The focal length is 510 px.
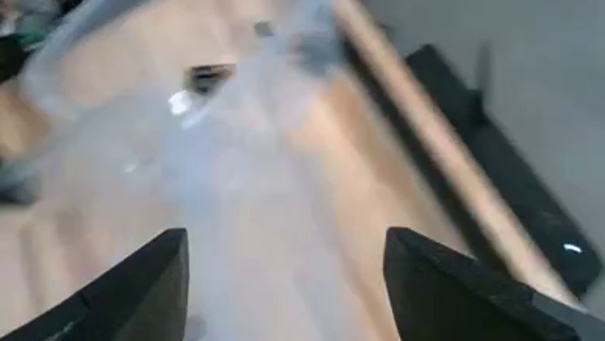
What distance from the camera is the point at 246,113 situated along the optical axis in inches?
21.25

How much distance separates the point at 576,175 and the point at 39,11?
1.253m

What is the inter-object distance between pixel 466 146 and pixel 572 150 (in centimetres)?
64.2

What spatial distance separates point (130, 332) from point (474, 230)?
40.9 centimetres

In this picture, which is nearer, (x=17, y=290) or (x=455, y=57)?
(x=17, y=290)

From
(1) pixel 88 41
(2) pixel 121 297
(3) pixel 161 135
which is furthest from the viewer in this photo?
(1) pixel 88 41

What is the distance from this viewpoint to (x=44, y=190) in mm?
555

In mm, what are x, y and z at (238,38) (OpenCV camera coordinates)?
(-75, -153, 582)

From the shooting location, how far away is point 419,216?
46.0 cm

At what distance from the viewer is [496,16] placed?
156.0 centimetres

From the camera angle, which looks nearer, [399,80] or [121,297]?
[121,297]

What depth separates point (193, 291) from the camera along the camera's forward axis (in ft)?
1.558

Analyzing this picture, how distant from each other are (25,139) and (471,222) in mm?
508

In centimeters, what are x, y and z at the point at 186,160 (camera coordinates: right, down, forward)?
(-12.4, -1.1, 53.2)

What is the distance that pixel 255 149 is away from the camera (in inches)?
20.49

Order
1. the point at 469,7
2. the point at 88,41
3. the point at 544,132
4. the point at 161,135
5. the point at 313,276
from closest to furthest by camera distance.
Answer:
1. the point at 313,276
2. the point at 161,135
3. the point at 88,41
4. the point at 544,132
5. the point at 469,7

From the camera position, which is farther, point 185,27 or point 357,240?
point 185,27

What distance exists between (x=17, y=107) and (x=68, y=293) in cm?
26.9

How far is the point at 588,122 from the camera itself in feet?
4.531

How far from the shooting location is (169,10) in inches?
24.56

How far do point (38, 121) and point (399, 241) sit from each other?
0.612 meters

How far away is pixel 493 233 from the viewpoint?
0.432 metres

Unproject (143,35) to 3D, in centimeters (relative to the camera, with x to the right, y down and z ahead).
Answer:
(-20.0, -17.0, 61.7)
